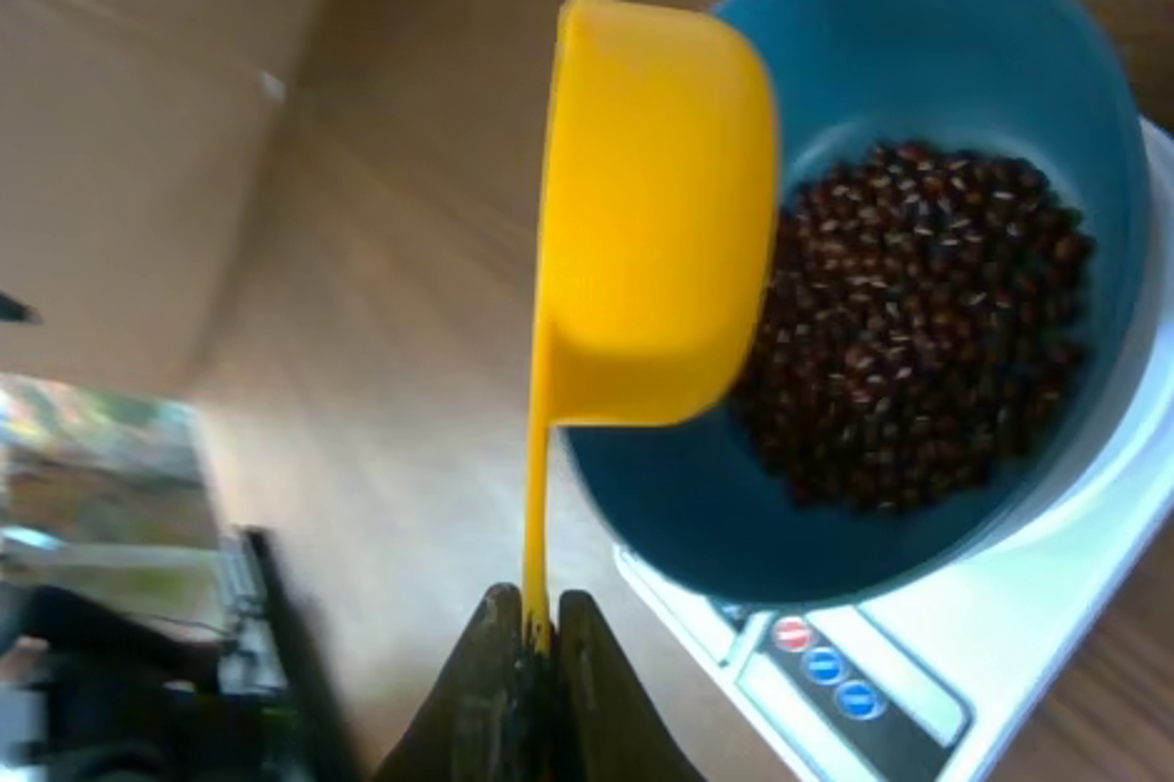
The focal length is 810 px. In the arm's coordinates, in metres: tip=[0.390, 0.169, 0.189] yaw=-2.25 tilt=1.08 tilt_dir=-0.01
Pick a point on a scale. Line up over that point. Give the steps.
Scale: at (887, 685)
Spot straight below the gripper: (1080, 623)
Offset right in the image ~ -0.055 m
Offset up in the image ~ -0.018 m
Image right, in the arm's axes = (cos(yaw), sin(yaw)) = (cos(-2.25), sin(-2.25)) = (-0.628, -0.778)
Image up, in the arm's axes = (-sin(yaw), cos(yaw)) = (0.778, -0.628)
Move = offset right * image right + offset up * image up = -0.055 * (-0.628, -0.778) + (-0.018) * (0.778, -0.628) = (0.021, 0.054) m
Goal = tip + move = (0.390, 0.169) + (0.021, 0.054) = (0.411, 0.223) m
Length of the move = sqrt(0.021**2 + 0.054**2) = 0.058 m
Lined up already (within 0.02 m)? 0.058 >= 0.02, so no
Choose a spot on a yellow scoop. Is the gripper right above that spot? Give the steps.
Yellow scoop: at (660, 198)
Spot straight below the gripper: (1080, 623)
Offset right in the image ~ 0.014 m, after correcting for the viewing angle (in raw pixels, the point is left of the landing spot)
Offset up in the image ~ 0.053 m
Image right, in the arm's axes = (cos(yaw), sin(yaw)) = (cos(-2.25), sin(-2.25)) = (-0.628, -0.778)
Image up, in the arm's axes = (-sin(yaw), cos(yaw)) = (0.778, -0.628)
Move = offset right * image right + offset up * image up = 0.014 * (-0.628, -0.778) + 0.053 * (0.778, -0.628) = (0.032, -0.044) m
Goal = tip + move = (0.390, 0.169) + (0.032, -0.044) = (0.422, 0.125) m
Length of the move = sqrt(0.032**2 + (-0.044)**2) = 0.054 m
Lined up (within 0.02 m)? 0.054 >= 0.02, so no
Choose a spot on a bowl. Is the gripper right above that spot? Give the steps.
Bowl: at (925, 43)
Spot straight below the gripper: (1080, 623)
Offset right in the image ~ 0.006 m, after correcting for the viewing angle (in raw pixels, the point is left of the landing spot)
Offset up in the image ~ 0.147 m
Image right, in the arm's axes = (cos(yaw), sin(yaw)) = (cos(-2.25), sin(-2.25)) = (-0.628, -0.778)
Image up, in the arm's axes = (-sin(yaw), cos(yaw)) = (0.778, -0.628)
Move = offset right * image right + offset up * image up = 0.006 * (-0.628, -0.778) + 0.147 * (0.778, -0.628) = (0.111, -0.097) m
Goal = tip + move = (0.390, 0.169) + (0.111, -0.097) = (0.501, 0.072) m
Length of the move = sqrt(0.111**2 + (-0.097)**2) = 0.147 m
Lined up (within 0.02 m)? 0.147 >= 0.02, so no
